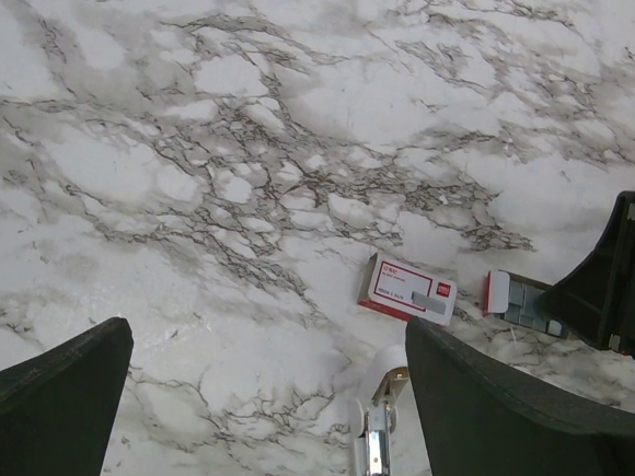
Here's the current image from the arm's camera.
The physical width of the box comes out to 4 centimeters.
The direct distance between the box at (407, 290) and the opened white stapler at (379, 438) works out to 11 centimeters.
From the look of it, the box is 35 centimeters from the camera.
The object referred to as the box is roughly 7 centimeters long.
